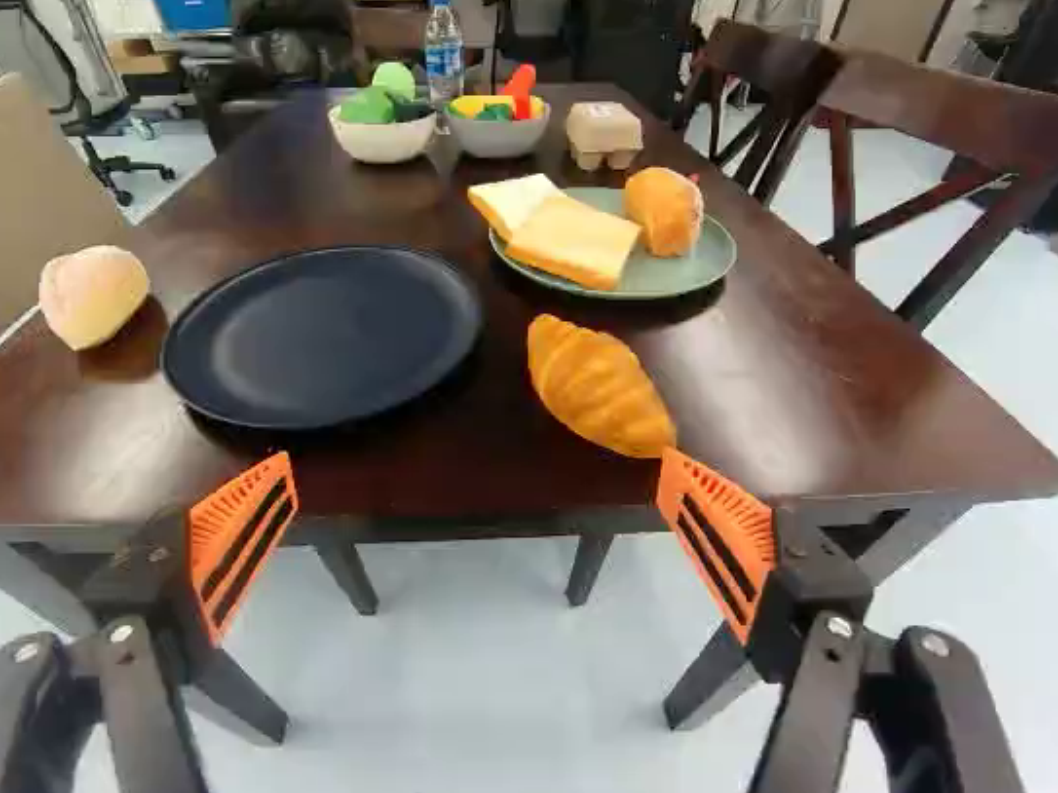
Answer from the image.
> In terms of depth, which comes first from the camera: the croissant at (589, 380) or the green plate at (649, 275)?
The croissant is the nearer one.
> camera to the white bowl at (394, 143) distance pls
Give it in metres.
0.649 m, roughly.
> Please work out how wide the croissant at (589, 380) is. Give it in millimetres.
It's about 67 mm across.
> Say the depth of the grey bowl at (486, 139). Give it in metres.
Around 0.682 m.
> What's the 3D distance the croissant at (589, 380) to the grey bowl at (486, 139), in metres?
It comes to 0.522 m.
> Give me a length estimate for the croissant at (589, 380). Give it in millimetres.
I'd guess 108 mm.
